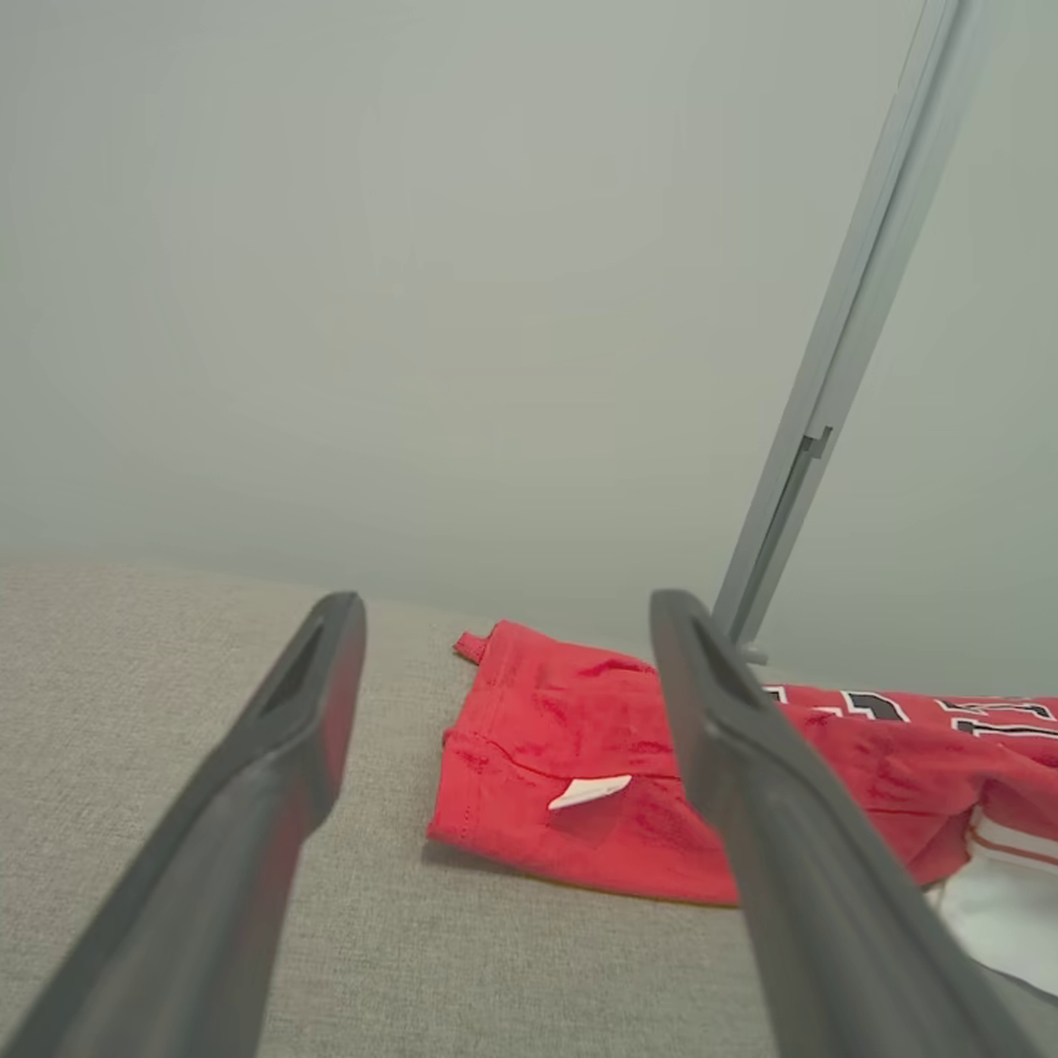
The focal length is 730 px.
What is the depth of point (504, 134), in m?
0.639
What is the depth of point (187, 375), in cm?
70.8
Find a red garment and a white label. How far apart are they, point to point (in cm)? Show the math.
Red garment: at (1033, 781), depth ~ 28.3 cm
White label: at (584, 791), depth ~ 29.5 cm
Offset across the image ~ 17.7 cm
Depth offset = 29.5 - 28.3 = 1.2 cm
Distance = sqrt(offset across the image**2 + depth offset**2) = sqrt(17.7**2 + 1.2**2) = 17.7 cm
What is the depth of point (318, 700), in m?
0.082
